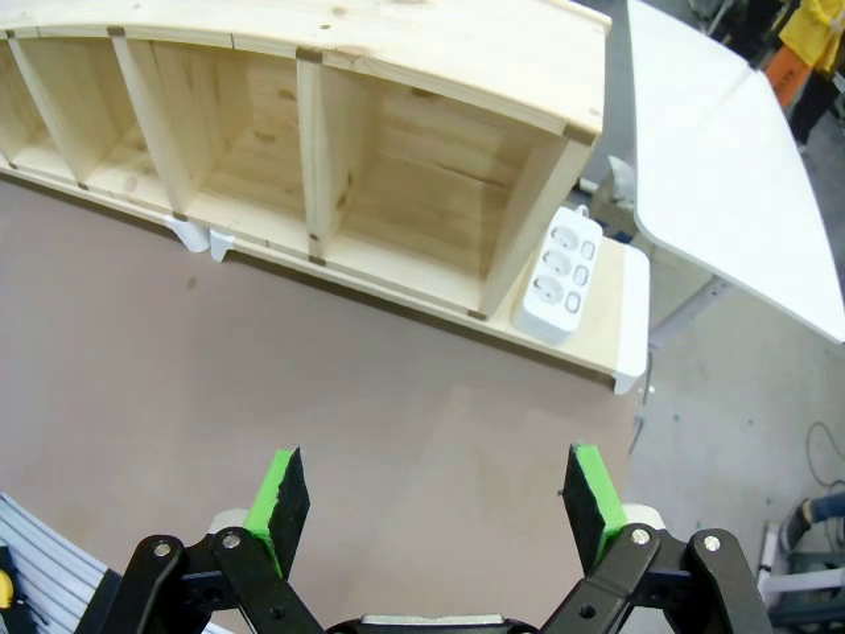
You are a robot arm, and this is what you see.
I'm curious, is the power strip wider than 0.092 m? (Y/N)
N
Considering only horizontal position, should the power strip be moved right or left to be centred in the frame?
left
